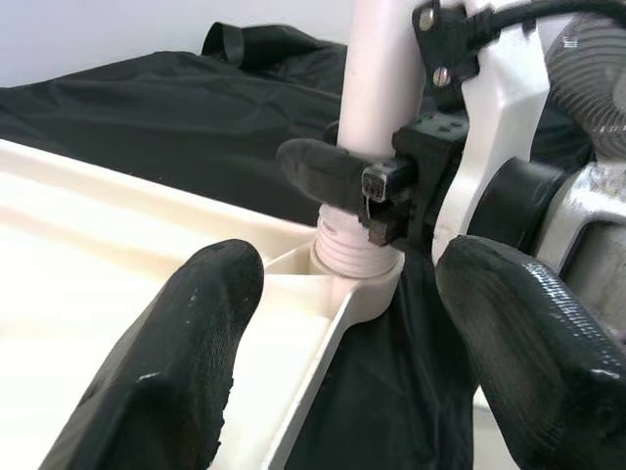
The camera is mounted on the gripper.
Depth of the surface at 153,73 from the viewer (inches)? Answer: 20.2 inches
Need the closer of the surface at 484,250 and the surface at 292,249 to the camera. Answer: the surface at 484,250
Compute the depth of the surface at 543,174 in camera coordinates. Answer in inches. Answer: 5.0 inches
